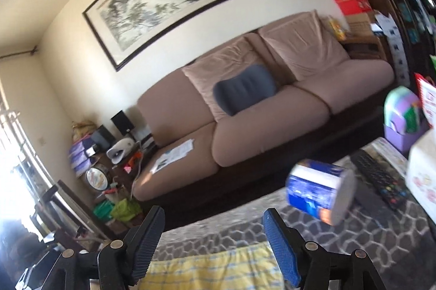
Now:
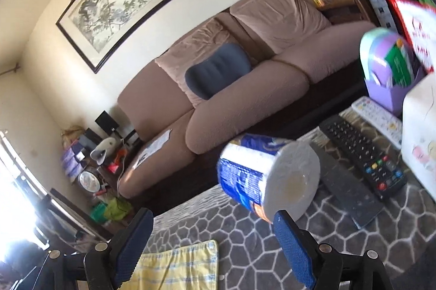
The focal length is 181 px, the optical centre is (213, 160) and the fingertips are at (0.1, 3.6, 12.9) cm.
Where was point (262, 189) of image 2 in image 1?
[332, 199]
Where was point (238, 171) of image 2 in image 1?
[309, 186]
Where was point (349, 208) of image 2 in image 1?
[373, 214]
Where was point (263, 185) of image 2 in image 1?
[333, 196]
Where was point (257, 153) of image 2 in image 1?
[325, 174]
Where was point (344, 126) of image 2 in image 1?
[367, 159]
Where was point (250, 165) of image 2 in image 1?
[321, 182]
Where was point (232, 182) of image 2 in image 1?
[303, 194]
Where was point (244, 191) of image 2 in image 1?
[316, 200]
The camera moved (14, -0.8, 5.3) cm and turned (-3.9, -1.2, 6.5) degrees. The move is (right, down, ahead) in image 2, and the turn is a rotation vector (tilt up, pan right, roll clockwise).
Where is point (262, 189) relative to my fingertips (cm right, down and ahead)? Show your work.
In image 1: (332, 199)
Lens distortion: too large to triangulate
Depth by eye: about 17.2 cm
Right of the camera: about 4.8 cm
Down from the camera: about 2.8 cm
Offset = (right, down, depth) - fingertips = (4.8, 2.8, 17.2) - (0.1, 3.6, 12.9) = (4.7, -0.8, 4.3) cm
Would the fingertips close on that exact spot? no
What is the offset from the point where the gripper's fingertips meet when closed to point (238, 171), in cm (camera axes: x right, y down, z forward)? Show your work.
In image 1: (309, 186)
Lens distortion: too large to triangulate
Depth by eye: about 21.5 cm
Right of the camera = (x - centre x) * depth / focal length = (238 - 213) * 21.5 / 181 = 3.0 cm
Down from the camera = (y - centre y) * depth / focal length = (171 - 160) * 21.5 / 181 = 1.3 cm
Offset = (right, down, depth) - fingertips = (3.0, 1.3, 21.5) - (0.1, 3.6, 12.9) = (2.9, -2.3, 8.6) cm
Would the fingertips close on that exact spot? no
